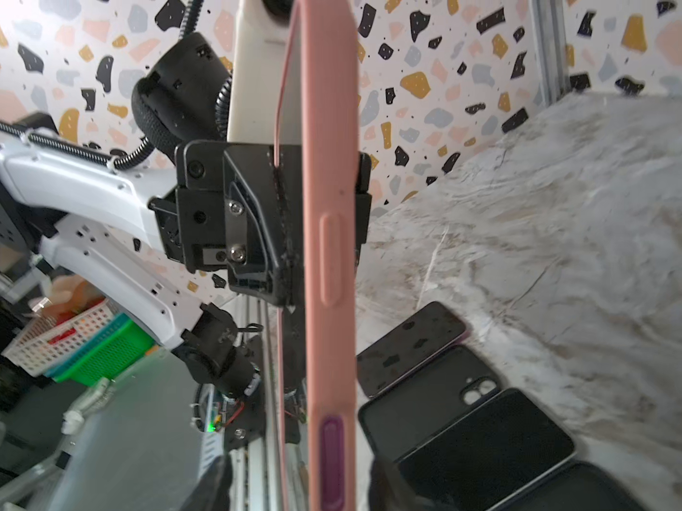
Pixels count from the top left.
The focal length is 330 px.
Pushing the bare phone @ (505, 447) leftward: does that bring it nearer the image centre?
Yes.
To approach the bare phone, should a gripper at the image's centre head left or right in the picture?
Right.
